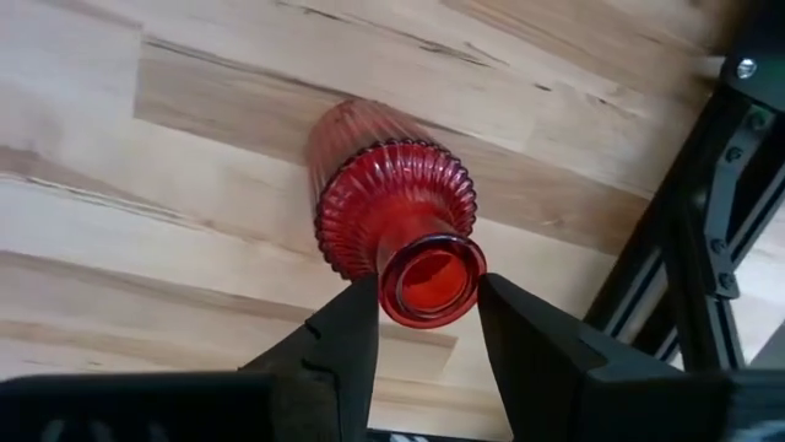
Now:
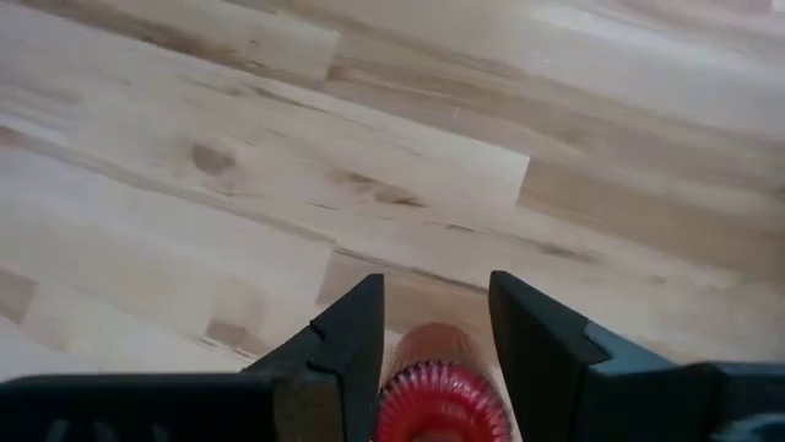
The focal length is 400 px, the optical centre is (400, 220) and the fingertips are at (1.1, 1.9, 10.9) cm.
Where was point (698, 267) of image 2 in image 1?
[585, 74]
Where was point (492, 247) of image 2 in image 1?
[362, 43]
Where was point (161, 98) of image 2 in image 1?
out of view
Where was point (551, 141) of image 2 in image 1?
out of view
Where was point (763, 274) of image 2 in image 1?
[641, 85]
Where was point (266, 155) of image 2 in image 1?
out of view
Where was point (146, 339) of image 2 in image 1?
out of view
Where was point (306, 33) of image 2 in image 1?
out of view
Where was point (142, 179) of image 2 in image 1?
out of view
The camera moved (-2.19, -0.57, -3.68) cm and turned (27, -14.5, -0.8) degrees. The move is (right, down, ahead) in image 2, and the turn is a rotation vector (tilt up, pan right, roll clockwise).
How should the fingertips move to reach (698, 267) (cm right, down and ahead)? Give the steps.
Same point in image 1: (585, 74)
Lens distortion: small, but the point shifts too little to triangulate reliably
Depth ≈ 23.9 cm
Right of the camera ≈ 18.1 cm
Down from the camera ≈ 2.8 cm
From the fingertips = (right, down, depth) - fingertips = (18.1, 2.8, 23.9) - (1.1, 1.9, 10.9) = (17.0, 0.9, 13.0) cm
Between the fingers? no
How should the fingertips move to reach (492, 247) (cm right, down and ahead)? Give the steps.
Same point in image 1: (362, 43)
Lens distortion: small
With the camera's turn undone = (362, 43) rotated by (-27, 14.5, 0.8) degrees = (466, 242)
Shift in x = 466 - 492 = -26 px
Pixels from centre = 466 - 400 = 66 px
Depth = (focal length × move right - pixels from centre × move ahead) / shift = (400 × (-2.19) - 66 × (-3.68)) / (-26) = (-876 - (-242.88)) / (-26) = -633.12 / (-26) = 24.4 cm
Right of the camera = (x - centre x) × depth / focal length = (492 - 400) × 24.4 / 400 = 5.6 cm
Down from the camera = (y - centre y) × depth / focal length = (247 - 220) × 24.4 / 400 = 1.6 cm
From the fingertips = (right, down, depth) - fingertips = (5.6, 1.6, 24.4) - (1.1, 1.9, 10.9) = (4.5, -0.3, 13.5) cm
Between the fingers? no
